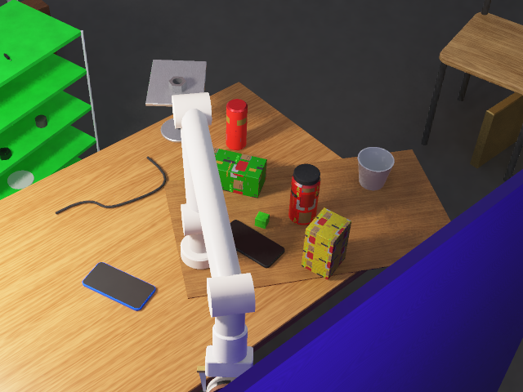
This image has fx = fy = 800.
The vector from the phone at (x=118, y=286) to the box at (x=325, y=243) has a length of 1.5 ft.
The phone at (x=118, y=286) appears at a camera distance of 5.7 ft.
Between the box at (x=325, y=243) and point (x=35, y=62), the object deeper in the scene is point (x=35, y=62).
